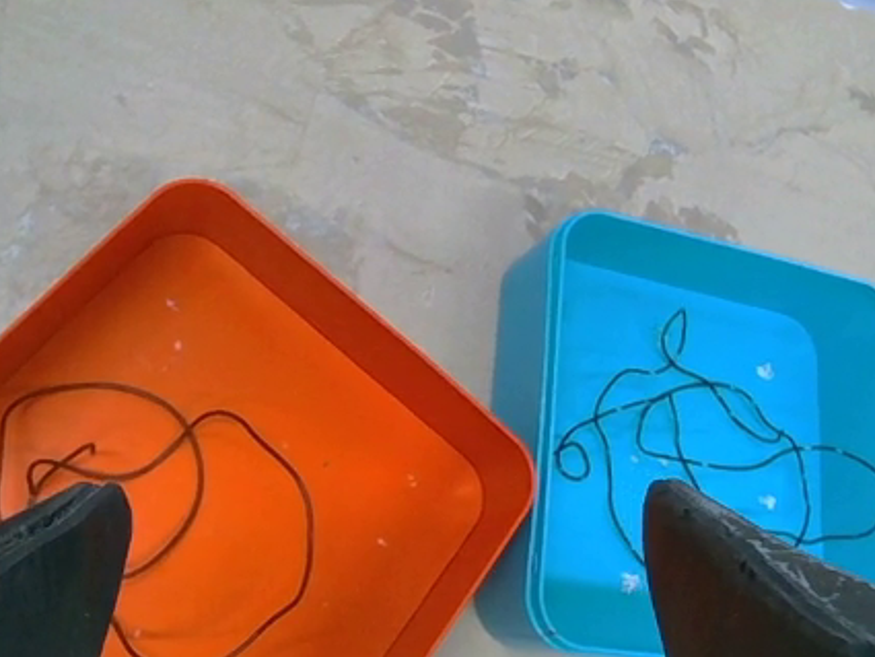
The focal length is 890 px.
<question>Forward distance along the gripper's axis, fingertips to the orange tray at 198,312?</question>
<answer>0.182 m</answer>
<question>Forward distance along the gripper's axis, fingertips to the blue bin at 787,334?</question>
<answer>0.242 m</answer>
<question>I'm aiming for the orange tray at 198,312: left or right from here?</question>
<answer>left</answer>
<question>sideways offset the blue bin at 787,334 vs gripper</question>
<answer>0.200 m right</answer>
